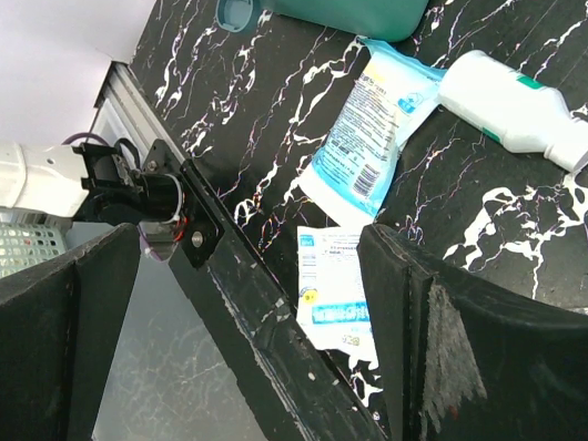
[request] Tell me how far the end effector's fingertips are from the white bottle at column 524, row 114.
[reply] 0.209 meters
[request] What's the camera depth reading for the green label at column 524, row 79?
[reply] 0.273 meters
[request] Would you say the green label at column 524, row 79 is left or right of the gripper?
[reply] right
